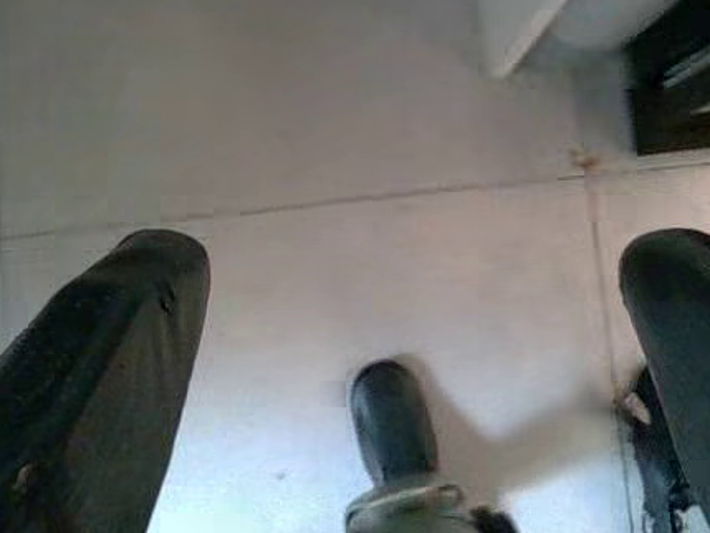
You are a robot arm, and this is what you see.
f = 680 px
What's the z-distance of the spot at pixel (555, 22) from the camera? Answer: Somewhere near 52 cm.
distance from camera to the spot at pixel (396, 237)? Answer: Roughly 63 cm from the viewpoint.
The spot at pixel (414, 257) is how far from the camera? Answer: Looks like 63 cm.
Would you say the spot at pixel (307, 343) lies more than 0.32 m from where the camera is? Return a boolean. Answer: True
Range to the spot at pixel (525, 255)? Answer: About 63 cm.
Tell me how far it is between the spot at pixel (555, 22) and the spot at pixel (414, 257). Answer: Close to 24 cm.
